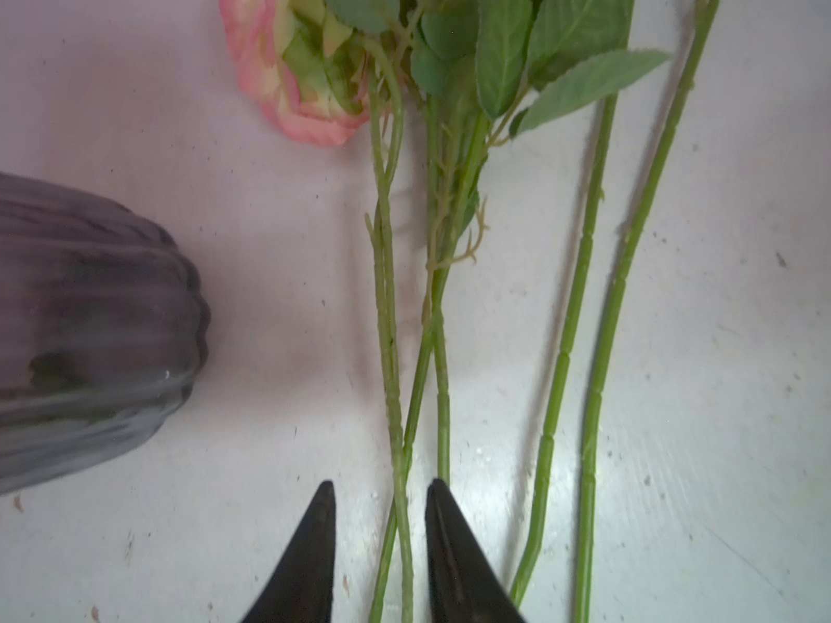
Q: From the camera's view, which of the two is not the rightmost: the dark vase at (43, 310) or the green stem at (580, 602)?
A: The dark vase.
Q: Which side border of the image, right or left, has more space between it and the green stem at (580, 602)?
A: Left.
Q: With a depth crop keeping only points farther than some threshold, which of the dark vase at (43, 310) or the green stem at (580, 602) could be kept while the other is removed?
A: The green stem.
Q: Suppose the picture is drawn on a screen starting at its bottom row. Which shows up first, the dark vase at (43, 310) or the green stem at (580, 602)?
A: The green stem.
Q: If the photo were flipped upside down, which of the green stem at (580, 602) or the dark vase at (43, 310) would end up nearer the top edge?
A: The green stem.
